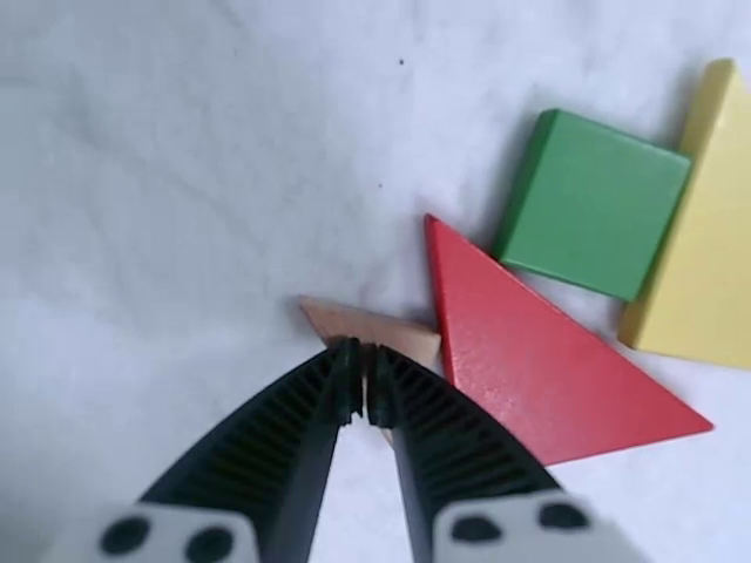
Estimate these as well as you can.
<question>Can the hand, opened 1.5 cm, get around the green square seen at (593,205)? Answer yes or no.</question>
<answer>no</answer>
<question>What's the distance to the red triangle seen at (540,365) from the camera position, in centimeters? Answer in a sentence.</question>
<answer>Along the camera's viewing axis, the red triangle seen at (540,365) is 12.8 cm out.</answer>
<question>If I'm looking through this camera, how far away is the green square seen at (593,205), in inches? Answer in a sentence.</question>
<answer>From where the picture was taken, the green square seen at (593,205) is about 4.6 in away.</answer>
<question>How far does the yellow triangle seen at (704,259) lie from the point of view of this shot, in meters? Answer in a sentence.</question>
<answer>Relative to the camera, the yellow triangle seen at (704,259) sits at a depth of 0.122 m.</answer>
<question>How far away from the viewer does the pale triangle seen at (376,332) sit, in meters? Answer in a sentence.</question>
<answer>From the viewpoint of this photo, the pale triangle seen at (376,332) is 0.125 m away.</answer>
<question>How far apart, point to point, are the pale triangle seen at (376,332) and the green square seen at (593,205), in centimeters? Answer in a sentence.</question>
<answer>The 3D distance between the pale triangle seen at (376,332) and the green square seen at (593,205) comes to 5.6 cm.</answer>
